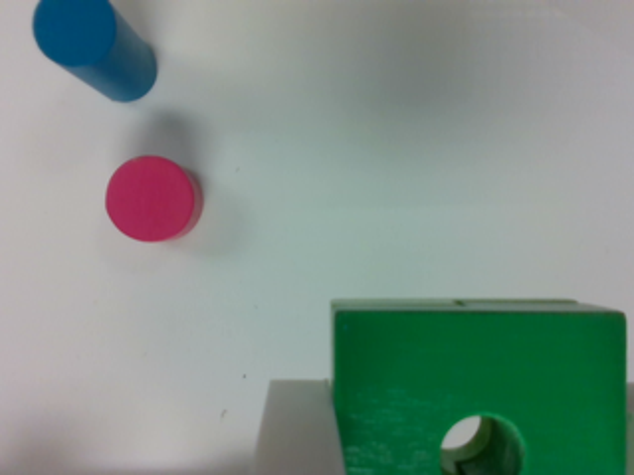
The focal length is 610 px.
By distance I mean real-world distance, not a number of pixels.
Input: Work out how far pixel x=52, y=252 is from pixel x=123, y=187. Roughly is fine.
Output: about 54 millimetres
Input: What's the depth of pixel x=419, y=297 in this frame? Roughly is fine.
Output: about 273 millimetres
Input: pixel x=52, y=252 further than 200 millimetres from cam
Reply YES or NO.
Output: YES
Input: Is distance camera to pixel x=345, y=266 smaller than 200 millimetres? Reply YES or NO.
Output: NO
Input: How far off is pixel x=462, y=244 from whoever took this picture? Roughly is fine.
Output: about 273 millimetres
Input: Estimate how far from the lens pixel x=123, y=187 is. Roughly is fine.
Output: about 242 millimetres
